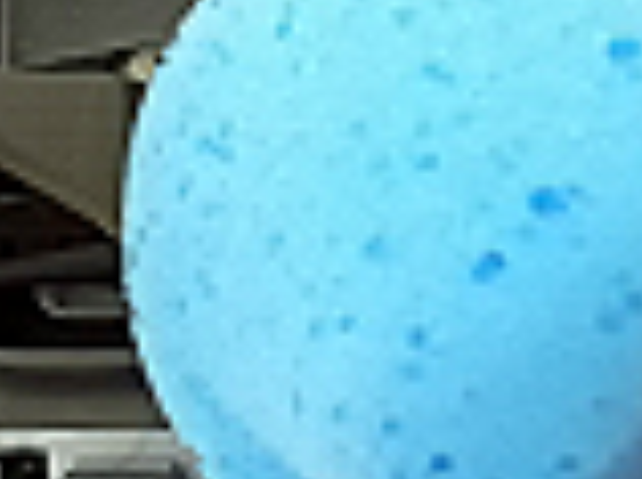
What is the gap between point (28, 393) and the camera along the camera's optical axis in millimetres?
453

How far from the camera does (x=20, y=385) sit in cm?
45.4

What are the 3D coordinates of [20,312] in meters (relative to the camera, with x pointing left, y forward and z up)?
(0.203, 0.478, -0.050)

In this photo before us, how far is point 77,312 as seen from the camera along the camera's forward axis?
18.87 inches

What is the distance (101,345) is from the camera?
0.42 metres

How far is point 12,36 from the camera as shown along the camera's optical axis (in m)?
0.49

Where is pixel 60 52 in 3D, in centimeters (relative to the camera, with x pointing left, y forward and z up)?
(17.4, 47.2, 12.5)

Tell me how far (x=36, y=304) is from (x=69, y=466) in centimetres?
11.5

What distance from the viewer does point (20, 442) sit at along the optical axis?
45.3 centimetres

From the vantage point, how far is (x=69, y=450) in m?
0.45

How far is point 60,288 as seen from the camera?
475 millimetres

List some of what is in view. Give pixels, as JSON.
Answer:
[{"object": "sponge", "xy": [467, 239]}]
